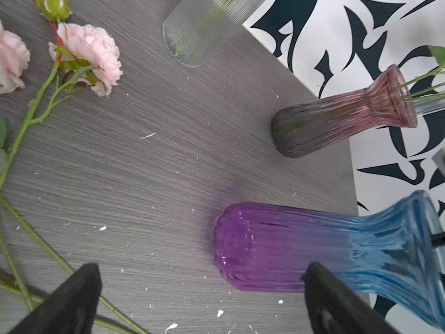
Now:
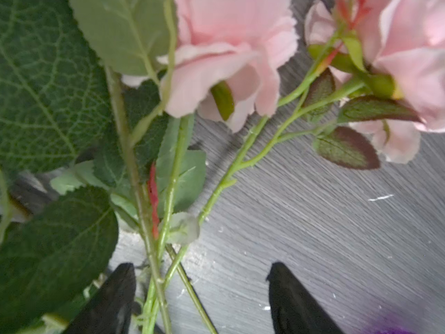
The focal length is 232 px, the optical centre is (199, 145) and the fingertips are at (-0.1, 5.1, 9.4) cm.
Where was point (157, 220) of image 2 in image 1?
out of view
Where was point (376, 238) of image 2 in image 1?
[160, 161]
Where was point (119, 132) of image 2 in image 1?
out of view
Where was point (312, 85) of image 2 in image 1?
[58, 74]
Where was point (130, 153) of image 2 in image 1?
out of view
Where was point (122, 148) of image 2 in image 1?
out of view
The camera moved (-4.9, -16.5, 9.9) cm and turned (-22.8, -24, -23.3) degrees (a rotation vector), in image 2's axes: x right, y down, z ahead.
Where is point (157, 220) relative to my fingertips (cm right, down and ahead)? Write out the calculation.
In image 1: out of view, so can't triangulate
Estimated depth ≈ 11.4 cm
Right of the camera ≈ -2.0 cm
Down from the camera ≈ 3.4 cm
From the fingertips = (right, down, depth) - fingertips = (-2.0, 3.4, 11.4) - (-0.1, 5.1, 9.4) = (-1.9, -1.7, 2.0) cm
Would closing now pinch that exact spot? no
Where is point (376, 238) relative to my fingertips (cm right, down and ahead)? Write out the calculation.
In image 1: (160, 161)
Lens distortion: small
Without the rotation = (160, 161) rotated by (22.8, 24, 23.3) degrees = (275, 69)
Parallax in y = 69 - 238 = -169 px
Pixels from centre = 69 - 145 = -76 px
Depth = (focal length × move down - pixels from centre × move ahead) / parallax = (232 × (-16.5) - (-76) × 9.9) / (-169) = (-3828 - (-752.4)) / (-169) = -3075.6 / (-169) = 18.2 cm
Right of the camera ≈ 13.9 cm
Down from the camera ≈ 6.8 cm
From the fingertips = (right, down, depth) - fingertips = (13.9, 6.8, 18.2) - (-0.1, 5.1, 9.4) = (14.0, 1.7, 8.8) cm
Would closing now pinch that exact spot? no
